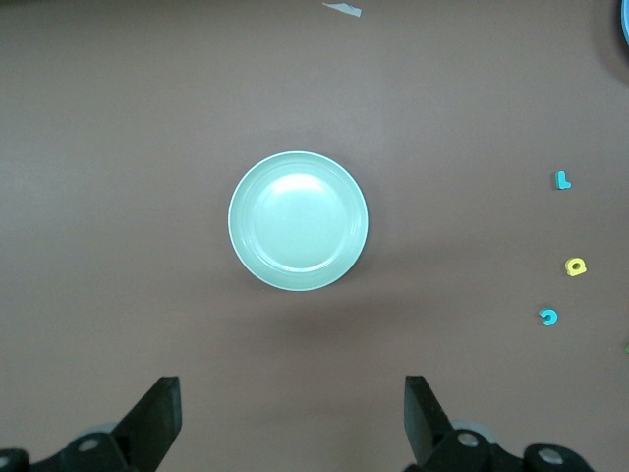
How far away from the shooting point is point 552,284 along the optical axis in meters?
0.560

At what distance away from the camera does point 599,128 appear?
52.8 centimetres

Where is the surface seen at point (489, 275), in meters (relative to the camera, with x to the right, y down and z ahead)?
(0.255, 0.053, 0.561)

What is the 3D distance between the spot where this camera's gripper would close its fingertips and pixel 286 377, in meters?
0.455

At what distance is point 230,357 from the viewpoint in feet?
1.938

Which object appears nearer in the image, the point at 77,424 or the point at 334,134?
the point at 334,134

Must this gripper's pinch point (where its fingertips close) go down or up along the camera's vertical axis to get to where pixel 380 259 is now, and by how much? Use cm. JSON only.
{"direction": "up", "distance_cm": 3.4}

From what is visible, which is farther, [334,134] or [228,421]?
[228,421]

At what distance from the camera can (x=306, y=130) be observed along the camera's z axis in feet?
1.775

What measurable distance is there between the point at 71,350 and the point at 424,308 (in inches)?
21.89

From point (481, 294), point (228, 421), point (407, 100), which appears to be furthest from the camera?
point (228, 421)

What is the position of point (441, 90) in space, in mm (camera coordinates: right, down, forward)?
(173, -208, 528)

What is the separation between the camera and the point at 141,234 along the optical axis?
1.868ft

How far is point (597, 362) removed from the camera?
0.573 meters

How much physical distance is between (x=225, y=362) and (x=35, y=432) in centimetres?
34.2

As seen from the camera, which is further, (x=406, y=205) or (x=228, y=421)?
(x=228, y=421)

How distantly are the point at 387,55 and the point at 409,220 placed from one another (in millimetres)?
232

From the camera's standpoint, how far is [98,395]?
60.8cm

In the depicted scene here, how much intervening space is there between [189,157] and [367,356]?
0.398m

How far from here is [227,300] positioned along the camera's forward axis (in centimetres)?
57.9

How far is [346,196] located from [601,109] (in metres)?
0.374

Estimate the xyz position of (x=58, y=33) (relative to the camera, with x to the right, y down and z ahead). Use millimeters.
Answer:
(-366, -291, 534)

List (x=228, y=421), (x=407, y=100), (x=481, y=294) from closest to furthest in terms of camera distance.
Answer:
(x=407, y=100) < (x=481, y=294) < (x=228, y=421)

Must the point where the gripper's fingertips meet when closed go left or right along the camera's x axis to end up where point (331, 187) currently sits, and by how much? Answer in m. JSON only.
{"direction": "right", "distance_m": 0.030}

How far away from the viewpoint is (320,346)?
584mm

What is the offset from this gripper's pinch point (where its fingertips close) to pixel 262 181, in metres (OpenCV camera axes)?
(-0.067, -0.145, 0.376)

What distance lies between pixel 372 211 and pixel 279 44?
268 millimetres
